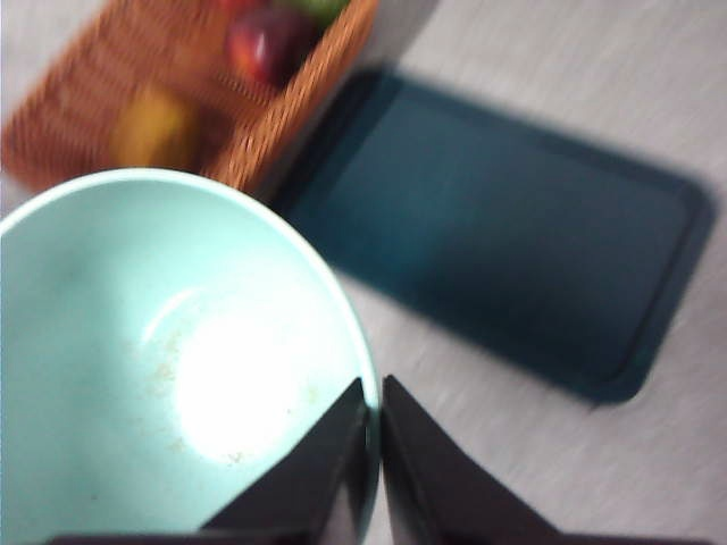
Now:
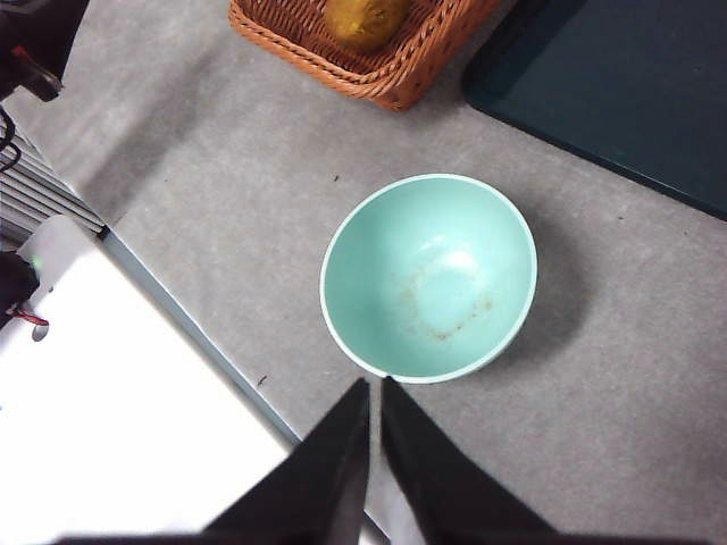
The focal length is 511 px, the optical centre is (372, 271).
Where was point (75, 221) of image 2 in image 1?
out of view
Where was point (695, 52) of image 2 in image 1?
[472, 195]
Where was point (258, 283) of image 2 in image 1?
hidden
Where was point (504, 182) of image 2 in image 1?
hidden
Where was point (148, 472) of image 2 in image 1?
out of view
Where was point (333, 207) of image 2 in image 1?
hidden
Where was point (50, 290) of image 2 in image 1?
out of view
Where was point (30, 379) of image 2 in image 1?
out of view
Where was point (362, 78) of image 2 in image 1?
hidden
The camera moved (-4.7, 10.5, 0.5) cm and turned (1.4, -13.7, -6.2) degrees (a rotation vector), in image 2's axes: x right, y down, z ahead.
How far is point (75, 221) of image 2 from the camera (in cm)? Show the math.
Match in image 1: out of view, so can't triangulate
Depth ≈ 48.1 cm
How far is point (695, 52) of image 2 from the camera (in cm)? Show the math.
Match in image 1: (472, 195)
Lens distortion: small
Corrected for the turn = (472, 195) rotated by (-1.4, 13.7, 6.2) degrees = (615, 221)
Shift in y = 221 − 52 = 169 px
Pixels from centre = 221 − 271 = -50 px
Depth = (focal length × move down − pixels from centre × move ahead) / shift = (511 × 10.5 − (-50) × 0.5) / 169 = (5365.5 − (-25)) / 169 = 5390.5 / 169 = 31.9 cm
